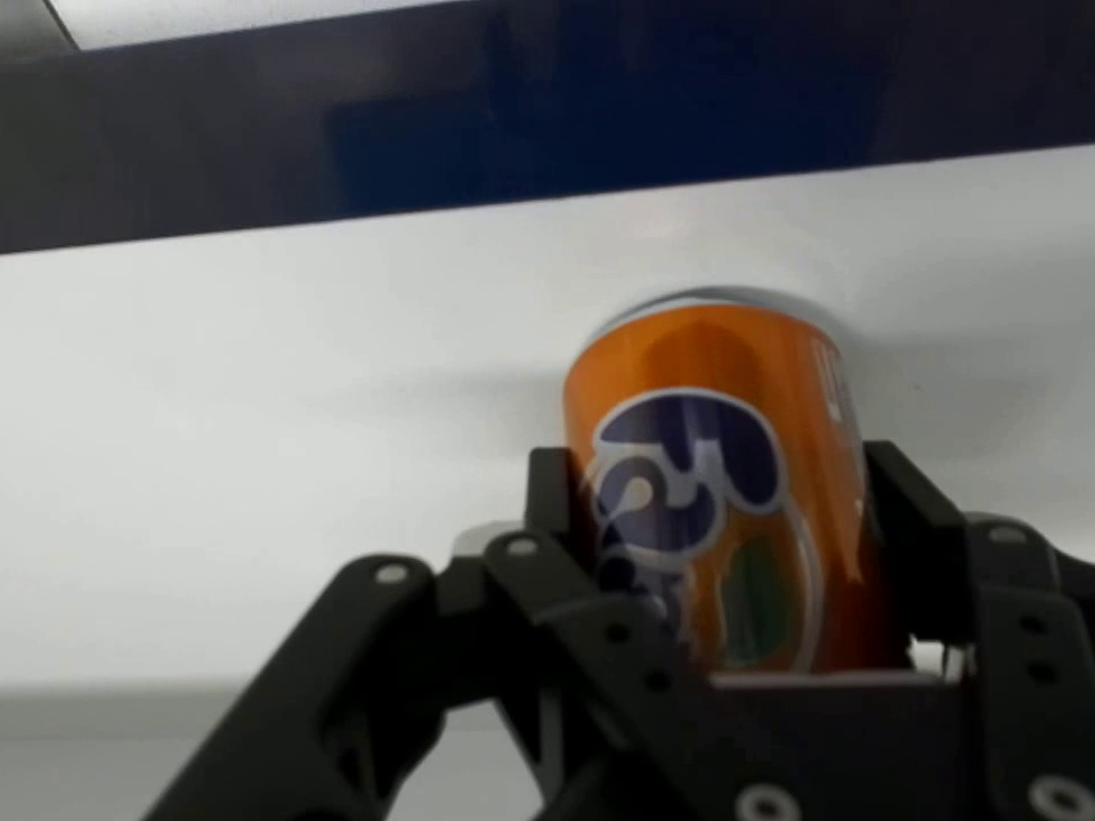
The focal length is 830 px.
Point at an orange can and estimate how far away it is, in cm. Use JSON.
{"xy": [706, 352], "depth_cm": 14.9}
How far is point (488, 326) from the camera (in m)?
0.172
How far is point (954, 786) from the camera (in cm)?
8.0
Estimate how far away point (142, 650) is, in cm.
31.9
